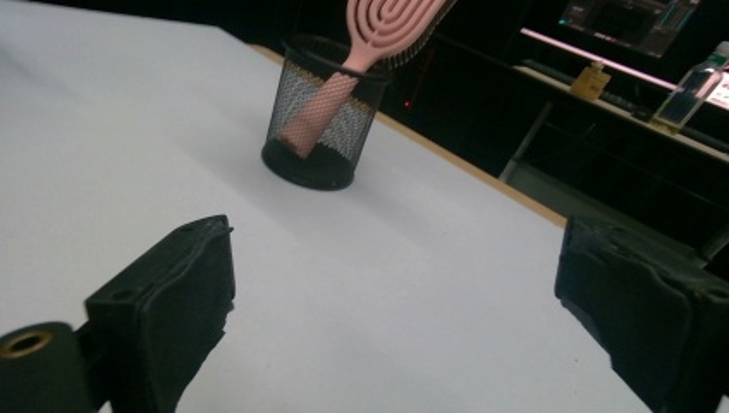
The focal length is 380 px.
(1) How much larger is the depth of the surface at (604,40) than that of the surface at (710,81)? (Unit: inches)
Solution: 13.4 inches
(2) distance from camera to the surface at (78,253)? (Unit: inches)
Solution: 7.1 inches
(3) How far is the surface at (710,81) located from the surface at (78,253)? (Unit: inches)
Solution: 56.5 inches
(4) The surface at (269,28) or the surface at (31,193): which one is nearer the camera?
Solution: The surface at (31,193)
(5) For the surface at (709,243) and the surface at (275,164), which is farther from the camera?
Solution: The surface at (709,243)
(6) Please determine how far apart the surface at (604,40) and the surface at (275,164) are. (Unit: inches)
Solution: 60.8 inches
